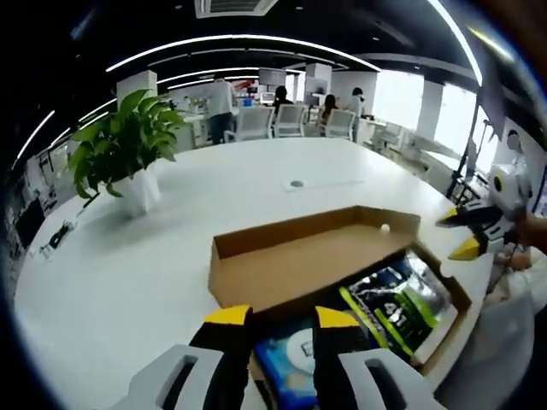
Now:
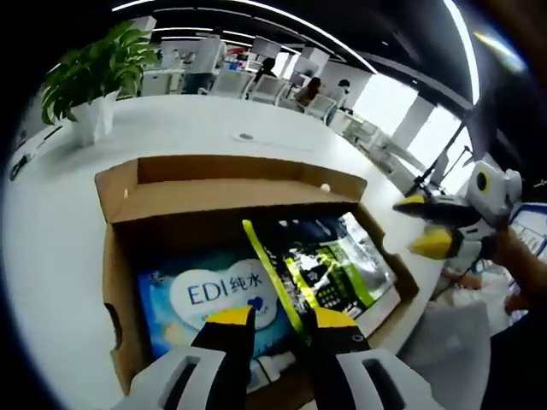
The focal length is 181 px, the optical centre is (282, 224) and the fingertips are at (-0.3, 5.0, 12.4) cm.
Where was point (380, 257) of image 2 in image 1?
[439, 283]
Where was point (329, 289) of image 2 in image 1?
[406, 324]
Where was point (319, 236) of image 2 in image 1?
[393, 282]
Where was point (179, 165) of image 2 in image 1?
[254, 236]
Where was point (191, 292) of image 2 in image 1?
[303, 348]
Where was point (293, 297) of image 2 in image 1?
[386, 338]
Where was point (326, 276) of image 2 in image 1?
[403, 314]
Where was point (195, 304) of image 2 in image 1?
[308, 356]
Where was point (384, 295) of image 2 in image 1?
[444, 315]
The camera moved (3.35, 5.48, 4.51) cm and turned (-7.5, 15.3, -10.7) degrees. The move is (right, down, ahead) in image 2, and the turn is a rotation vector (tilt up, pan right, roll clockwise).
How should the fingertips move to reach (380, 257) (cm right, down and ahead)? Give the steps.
In image 1: (439, 283)
Lens distortion: too large to triangulate
Depth by eye ≈ 20.2 cm
Right of the camera ≈ 12.3 cm
Down from the camera ≈ 4.2 cm
From the fingertips = (right, down, depth) - fingertips = (12.3, 4.2, 20.2) - (-0.3, 5.0, 12.4) = (12.6, -0.8, 7.8) cm
Between the fingers? no
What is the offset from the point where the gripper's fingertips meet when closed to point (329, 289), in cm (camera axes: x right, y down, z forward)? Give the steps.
In image 1: (406, 324)
Lens distortion: too large to triangulate
Depth by eye ≈ 14.2 cm
Right of the camera ≈ 3.9 cm
Down from the camera ≈ 5.5 cm
From the fingertips = (right, down, depth) - fingertips = (3.9, 5.5, 14.2) - (-0.3, 5.0, 12.4) = (4.2, 0.5, 1.8) cm
Between the fingers? no
